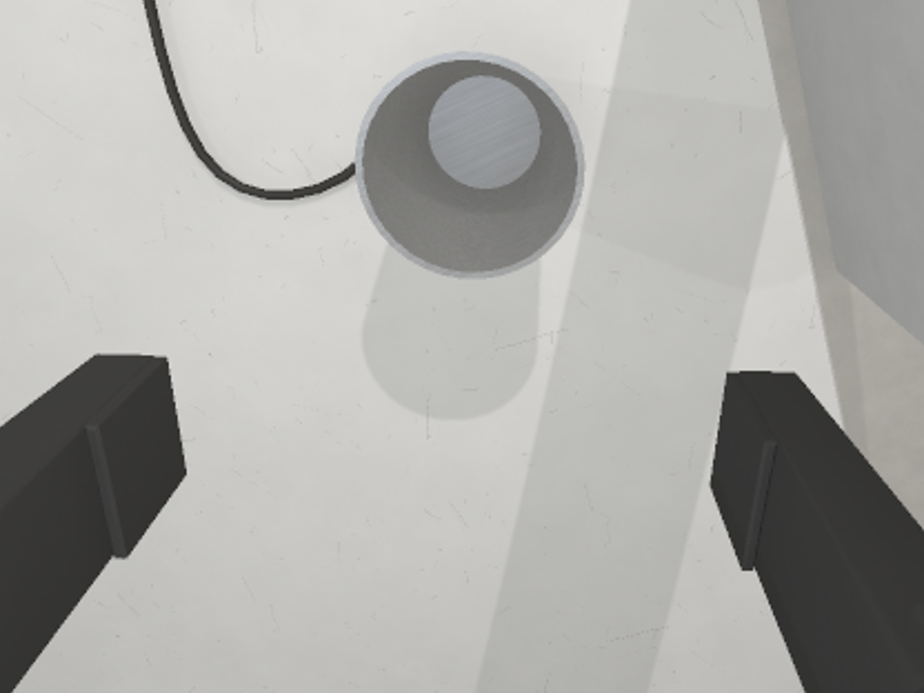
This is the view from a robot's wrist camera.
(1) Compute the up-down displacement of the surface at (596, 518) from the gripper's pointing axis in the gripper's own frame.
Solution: 0.247 meters down.
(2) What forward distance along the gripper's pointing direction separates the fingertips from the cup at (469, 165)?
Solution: 0.272 meters more.
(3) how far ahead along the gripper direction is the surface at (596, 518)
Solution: 0.272 meters in the pointing direction.
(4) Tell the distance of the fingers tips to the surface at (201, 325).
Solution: About 0.345 meters straight-line.
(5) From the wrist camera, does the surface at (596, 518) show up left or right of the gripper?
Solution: My answer: right.
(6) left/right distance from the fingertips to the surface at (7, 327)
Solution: I'd say 0.284 meters to the left.
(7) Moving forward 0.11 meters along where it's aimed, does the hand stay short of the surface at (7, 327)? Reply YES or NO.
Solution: YES
